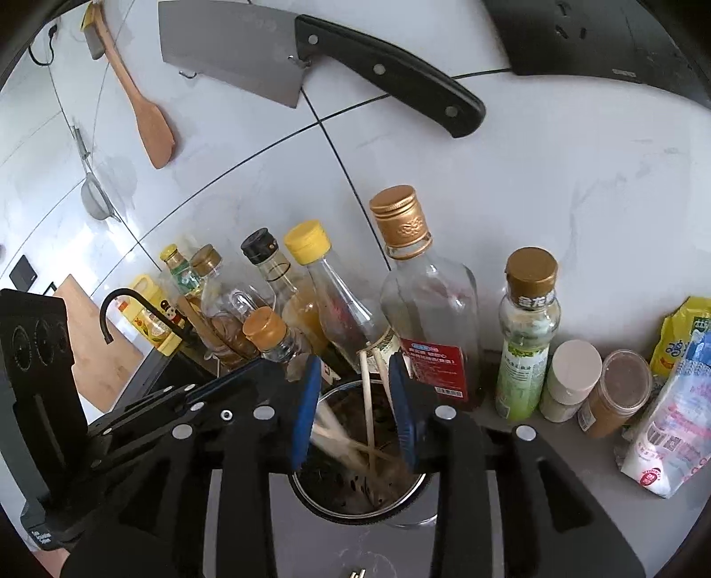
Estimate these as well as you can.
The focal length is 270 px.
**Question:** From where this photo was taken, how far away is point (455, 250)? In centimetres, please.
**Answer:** 20.2 cm

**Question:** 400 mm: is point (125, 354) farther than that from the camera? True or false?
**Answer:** true

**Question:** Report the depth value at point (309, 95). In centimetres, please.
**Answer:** 15.3 cm

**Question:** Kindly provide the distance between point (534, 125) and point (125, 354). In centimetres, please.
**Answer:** 95.2 cm

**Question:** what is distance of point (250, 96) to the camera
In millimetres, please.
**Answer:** 167 mm

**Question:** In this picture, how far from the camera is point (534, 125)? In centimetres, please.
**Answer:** 10.6 cm

